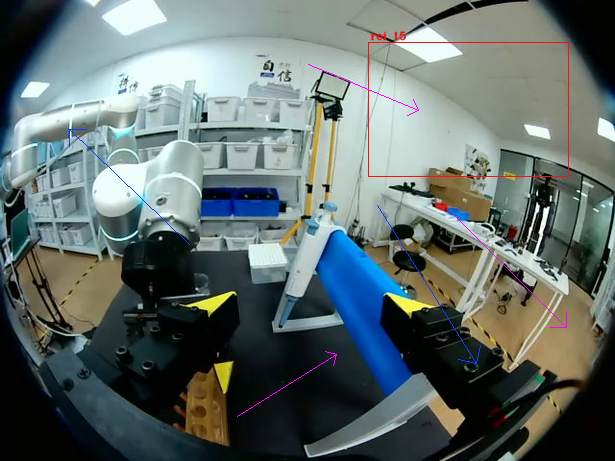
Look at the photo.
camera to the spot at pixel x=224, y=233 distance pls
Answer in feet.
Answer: 6.6 ft.
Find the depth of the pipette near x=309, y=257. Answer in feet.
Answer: 0.9 ft.
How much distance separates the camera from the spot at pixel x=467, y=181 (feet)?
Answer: 9.4 ft.
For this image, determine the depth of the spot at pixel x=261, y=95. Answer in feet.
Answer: 6.2 ft.
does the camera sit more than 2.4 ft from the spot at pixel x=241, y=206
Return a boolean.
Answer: True
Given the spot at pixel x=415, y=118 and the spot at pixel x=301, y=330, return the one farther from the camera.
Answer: The spot at pixel x=415, y=118.
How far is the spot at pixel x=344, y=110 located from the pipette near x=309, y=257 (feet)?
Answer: 8.1 ft.
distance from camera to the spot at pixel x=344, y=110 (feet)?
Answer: 7.2 ft.
